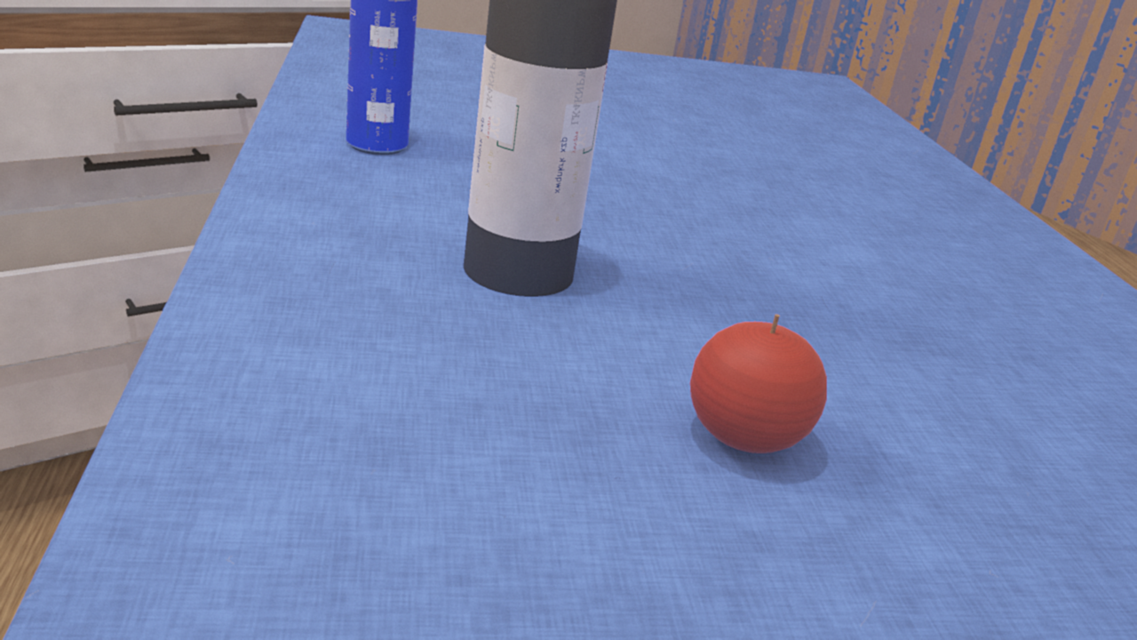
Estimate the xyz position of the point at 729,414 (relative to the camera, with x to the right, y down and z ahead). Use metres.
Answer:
(0.080, 0.047, 0.490)

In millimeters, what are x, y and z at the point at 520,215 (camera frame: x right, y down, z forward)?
(-30, -65, 615)

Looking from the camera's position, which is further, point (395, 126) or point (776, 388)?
point (395, 126)

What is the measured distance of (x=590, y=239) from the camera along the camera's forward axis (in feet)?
2.425

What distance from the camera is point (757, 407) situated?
483 mm

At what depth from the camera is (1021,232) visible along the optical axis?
35.08 inches

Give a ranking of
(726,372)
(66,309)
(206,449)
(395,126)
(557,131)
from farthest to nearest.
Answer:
(66,309)
(395,126)
(557,131)
(726,372)
(206,449)

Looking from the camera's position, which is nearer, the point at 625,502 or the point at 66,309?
the point at 625,502

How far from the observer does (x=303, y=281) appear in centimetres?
61.8

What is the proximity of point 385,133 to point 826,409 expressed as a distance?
44.6 cm

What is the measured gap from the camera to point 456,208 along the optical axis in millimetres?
756

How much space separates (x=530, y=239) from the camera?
2.042 ft

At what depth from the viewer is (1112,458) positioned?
56.7 centimetres

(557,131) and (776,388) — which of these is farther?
(557,131)

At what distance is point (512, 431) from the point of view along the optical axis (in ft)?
1.662

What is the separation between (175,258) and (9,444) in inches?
12.89

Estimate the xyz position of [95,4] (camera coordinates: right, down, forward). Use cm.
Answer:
(-60.5, -40.3, 125.8)

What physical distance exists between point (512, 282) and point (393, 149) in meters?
0.257

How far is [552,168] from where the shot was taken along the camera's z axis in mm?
602

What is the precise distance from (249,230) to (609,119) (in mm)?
461

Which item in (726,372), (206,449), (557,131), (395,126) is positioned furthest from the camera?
(395,126)

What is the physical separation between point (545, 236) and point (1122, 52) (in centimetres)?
297.9

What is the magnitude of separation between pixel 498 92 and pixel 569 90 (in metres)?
0.043
